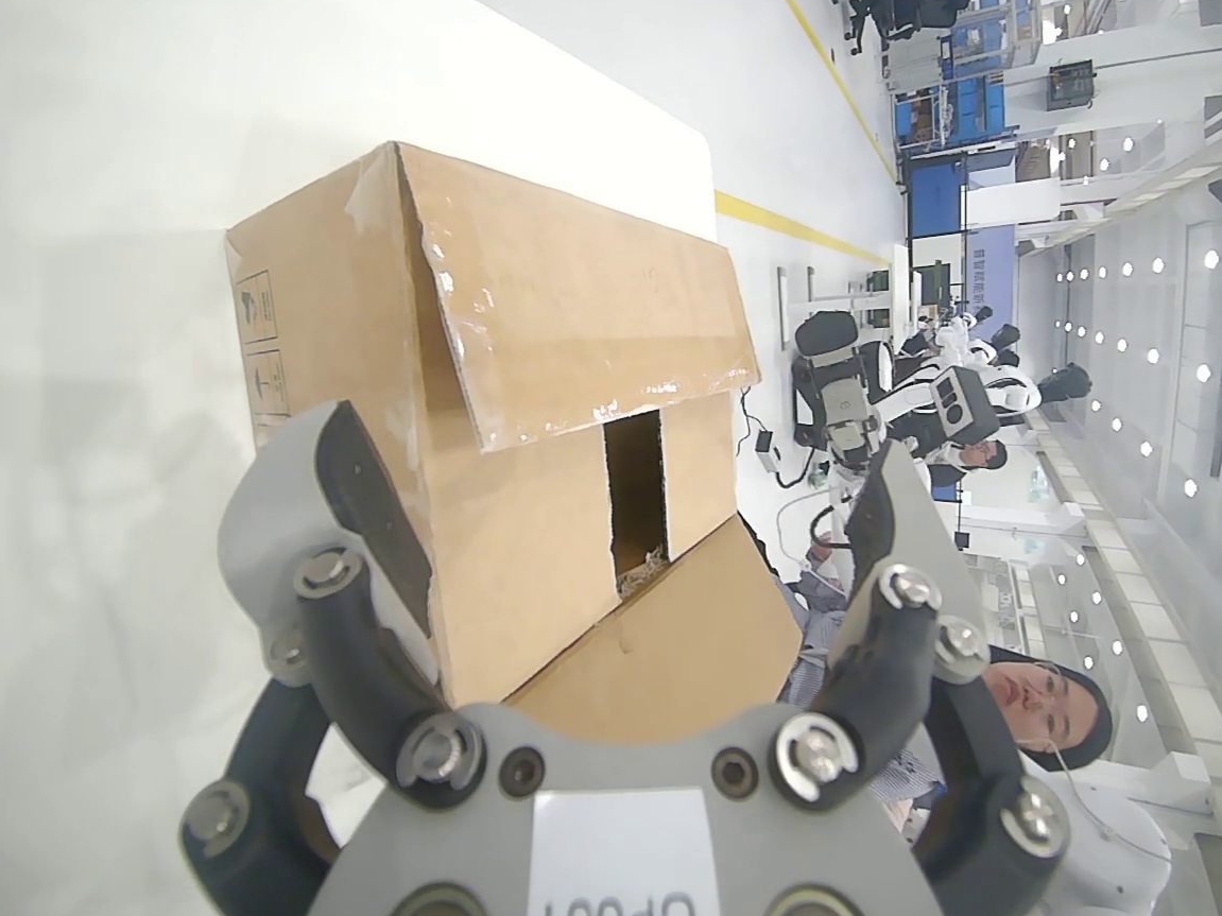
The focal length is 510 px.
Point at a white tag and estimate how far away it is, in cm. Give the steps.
Pixel: (625, 906)
Edge pixels: (530, 887), (716, 887)
Size in pixels = 716 - 530 = 186 px
Physical size ~ 1.8 cm
Distance = focal length * physical size / size in pixels = 510 * 1.8 / 186 = 4.9 cm
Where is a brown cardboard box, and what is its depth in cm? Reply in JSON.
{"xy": [540, 358], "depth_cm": 21.7}
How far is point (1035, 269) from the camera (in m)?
6.601
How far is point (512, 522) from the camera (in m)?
0.229
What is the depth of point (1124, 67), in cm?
483.6
